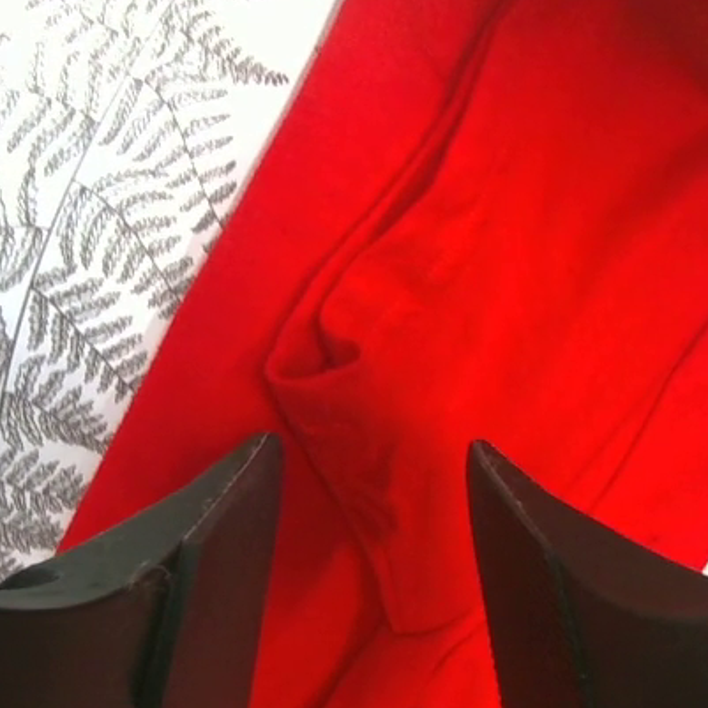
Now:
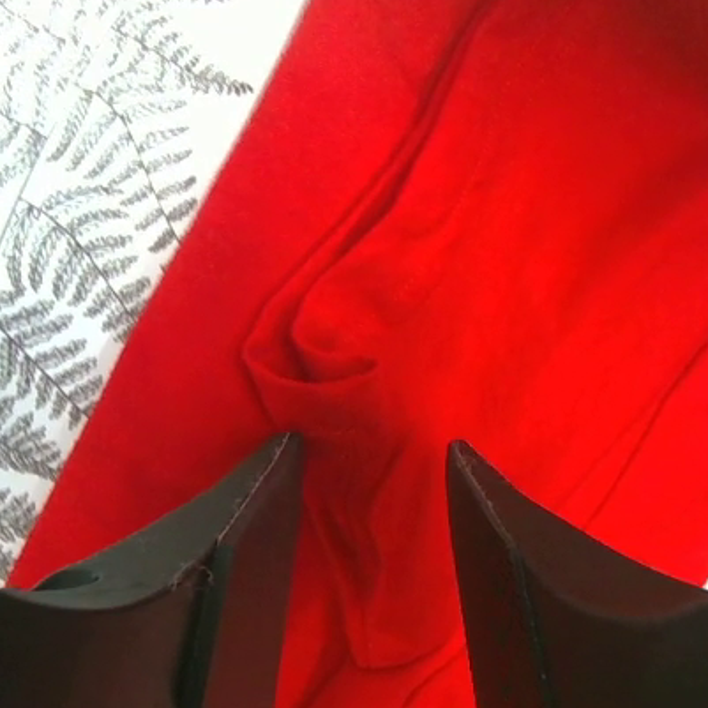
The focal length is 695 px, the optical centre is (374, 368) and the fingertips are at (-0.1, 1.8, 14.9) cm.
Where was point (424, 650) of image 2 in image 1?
[455, 615]
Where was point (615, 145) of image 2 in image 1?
[621, 133]
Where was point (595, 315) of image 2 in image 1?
[605, 294]
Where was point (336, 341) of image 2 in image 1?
[365, 322]
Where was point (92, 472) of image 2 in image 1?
[138, 443]
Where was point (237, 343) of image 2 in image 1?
[279, 320]
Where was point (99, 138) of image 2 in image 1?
[147, 124]
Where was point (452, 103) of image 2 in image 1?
[478, 91]
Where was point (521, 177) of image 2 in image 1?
[537, 162]
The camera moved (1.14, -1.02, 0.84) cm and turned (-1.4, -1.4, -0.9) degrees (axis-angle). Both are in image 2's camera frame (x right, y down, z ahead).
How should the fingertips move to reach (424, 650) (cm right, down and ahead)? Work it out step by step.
Same point in image 1: (455, 615)
Lens distortion: small
Without the rotation = (455, 615) rotated by (1.4, 1.4, 0.9) degrees = (468, 598)
Shift in y = 598 - 650 = -52 px
Pixels from centre = 598 - 368 = 230 px
Depth = (focal length * move down - pixels from centre * move ahead) / shift = (695 * (-1.02) - 230 * 0.84) / (-52) = (-708.9 - 193.2) / (-52) = -902.1 / (-52) = 17.3 cm
Right of the camera = (x - centre x) * depth / focal length = (424 - 374) * 17.3 / 695 = 1.2 cm
Down from the camera = (y - centre y) * depth / focal length = (650 - 368) * 17.3 / 695 = 7.0 cm
Offset = (right, down, depth) - fingertips = (1.2, 7.0, 17.3) - (-0.1, 1.8, 14.9) = (1.3, 5.2, 2.4) cm
Between the fingers? no
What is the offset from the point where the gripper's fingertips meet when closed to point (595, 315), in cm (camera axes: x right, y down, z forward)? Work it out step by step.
Same point in image 1: (605, 294)
Lens distortion: small
Without the rotation = (605, 294) rotated by (1.4, 1.4, 0.9) degrees = (626, 280)
Shift in y = 280 - 315 = -35 px
Pixels from centre = 280 - 368 = -88 px
Depth = (focal length * move down - pixels from centre * move ahead) / shift = (695 * (-1.02) - (-88) * 0.84) / (-35) = (-708.9 - (-73.92)) / (-35) = -634.98 / (-35) = 18.1 cm
Right of the camera = (x - centre x) * depth / focal length = (595 - 374) * 18.1 / 695 = 5.8 cm
Down from the camera = (y - centre y) * depth / focal length = (315 - 368) * 18.1 / 695 = -1.4 cm
Offset = (right, down, depth) - fingertips = (5.8, -1.4, 18.1) - (-0.1, 1.8, 14.9) = (5.9, -3.2, 3.2) cm
Between the fingers? no
